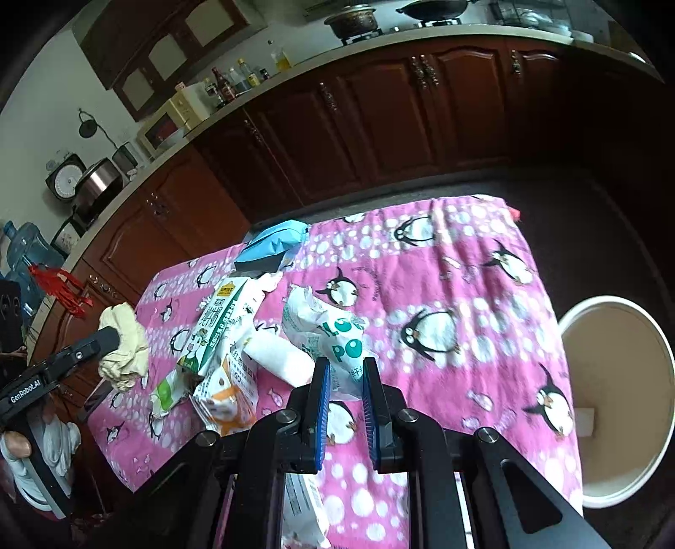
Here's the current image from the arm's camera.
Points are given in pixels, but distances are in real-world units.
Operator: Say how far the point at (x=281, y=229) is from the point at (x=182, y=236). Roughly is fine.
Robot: 101 cm.
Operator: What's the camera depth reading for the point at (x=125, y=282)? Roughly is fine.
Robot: 76 cm.
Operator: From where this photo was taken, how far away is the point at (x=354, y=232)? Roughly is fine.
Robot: 34 cm.
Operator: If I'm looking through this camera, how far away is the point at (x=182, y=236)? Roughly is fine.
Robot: 105 cm.
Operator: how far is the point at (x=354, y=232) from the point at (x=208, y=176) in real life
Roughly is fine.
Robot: 126 cm.
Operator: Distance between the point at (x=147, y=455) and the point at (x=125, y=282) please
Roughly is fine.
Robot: 82 cm.
